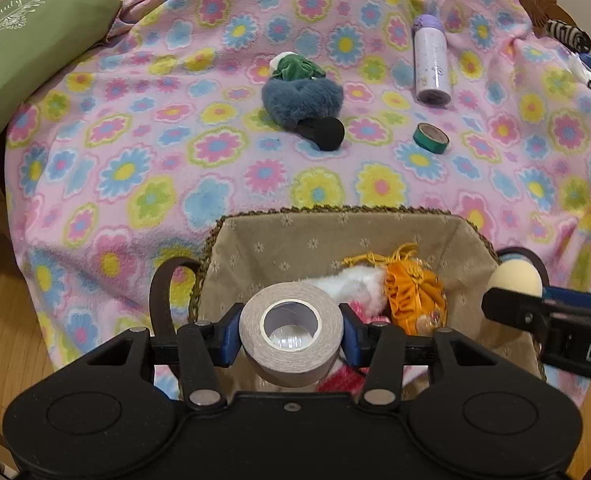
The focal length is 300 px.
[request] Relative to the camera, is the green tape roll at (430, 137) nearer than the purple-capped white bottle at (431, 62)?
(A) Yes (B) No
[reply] A
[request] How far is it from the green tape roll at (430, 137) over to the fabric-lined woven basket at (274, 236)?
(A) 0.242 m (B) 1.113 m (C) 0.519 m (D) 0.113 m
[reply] A
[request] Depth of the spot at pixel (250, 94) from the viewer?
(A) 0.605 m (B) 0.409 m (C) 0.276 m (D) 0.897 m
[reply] B
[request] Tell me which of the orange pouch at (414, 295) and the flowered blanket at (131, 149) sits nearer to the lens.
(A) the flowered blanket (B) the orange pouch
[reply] B
